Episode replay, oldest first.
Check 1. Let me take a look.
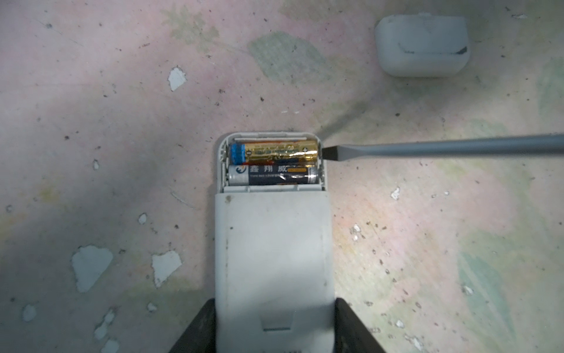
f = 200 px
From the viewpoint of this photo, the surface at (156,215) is 10 cm away.
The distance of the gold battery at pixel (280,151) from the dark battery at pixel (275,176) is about 1 cm.
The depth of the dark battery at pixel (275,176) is 10 cm.
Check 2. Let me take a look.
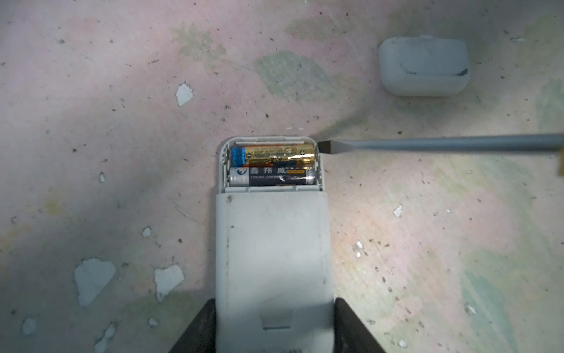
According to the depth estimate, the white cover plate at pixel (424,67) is 12 cm from the camera.
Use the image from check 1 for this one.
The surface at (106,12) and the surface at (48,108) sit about 6 cm from each other.
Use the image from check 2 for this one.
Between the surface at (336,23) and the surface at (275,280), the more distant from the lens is the surface at (336,23).
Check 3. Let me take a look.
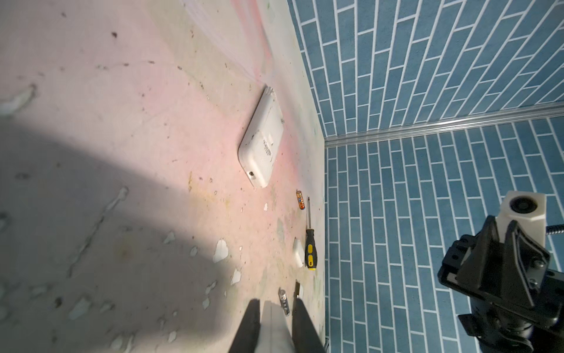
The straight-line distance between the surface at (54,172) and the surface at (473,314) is 44 cm.
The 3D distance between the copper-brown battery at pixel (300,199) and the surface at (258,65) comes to 24 cm.
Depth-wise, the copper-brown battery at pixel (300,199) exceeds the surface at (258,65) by 15 cm.
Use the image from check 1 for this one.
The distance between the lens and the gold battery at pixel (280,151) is 10 cm.
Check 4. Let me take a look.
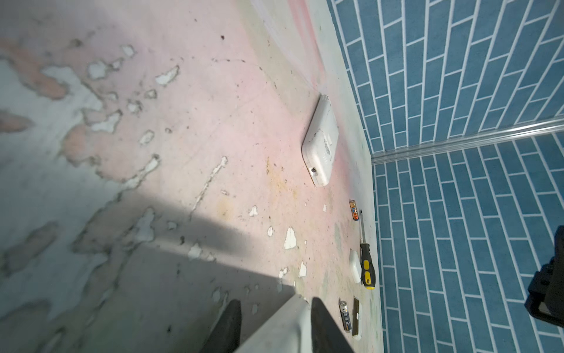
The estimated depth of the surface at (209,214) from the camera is 10 cm.
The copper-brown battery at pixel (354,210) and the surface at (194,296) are 36 cm apart.
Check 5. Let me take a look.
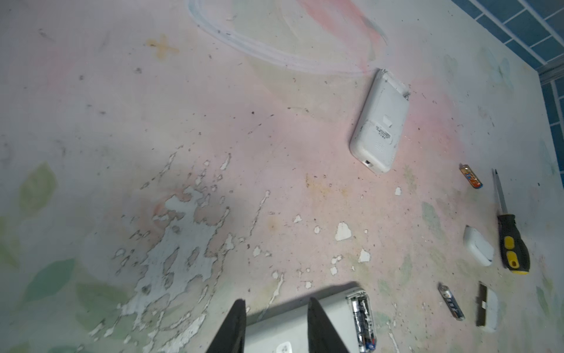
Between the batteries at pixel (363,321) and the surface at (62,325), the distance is 23 cm.
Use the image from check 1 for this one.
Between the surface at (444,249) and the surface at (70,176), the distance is 20 cm.
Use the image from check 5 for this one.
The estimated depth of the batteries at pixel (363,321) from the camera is 18 cm.
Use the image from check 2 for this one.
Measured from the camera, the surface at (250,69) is 12 cm away.
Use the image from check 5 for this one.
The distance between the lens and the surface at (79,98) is 14 cm.
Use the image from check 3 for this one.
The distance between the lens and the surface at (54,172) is 8 cm.
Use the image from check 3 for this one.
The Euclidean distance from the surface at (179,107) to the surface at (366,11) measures 51 cm.
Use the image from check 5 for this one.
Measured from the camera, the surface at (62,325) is 12 cm away.
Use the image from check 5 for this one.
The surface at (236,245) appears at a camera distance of 17 cm.
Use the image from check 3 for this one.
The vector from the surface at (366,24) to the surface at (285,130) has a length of 34 cm.
